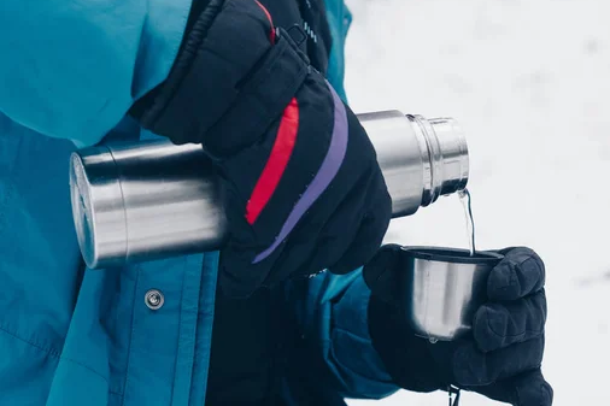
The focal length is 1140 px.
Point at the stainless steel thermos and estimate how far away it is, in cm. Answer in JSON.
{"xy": [189, 201], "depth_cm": 70.6}
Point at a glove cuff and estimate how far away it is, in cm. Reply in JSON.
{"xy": [224, 72], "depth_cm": 64.3}
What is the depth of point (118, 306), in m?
0.79
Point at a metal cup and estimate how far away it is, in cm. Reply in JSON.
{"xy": [444, 289], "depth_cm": 82.3}
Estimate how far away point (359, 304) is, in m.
1.00
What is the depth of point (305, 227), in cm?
68.4
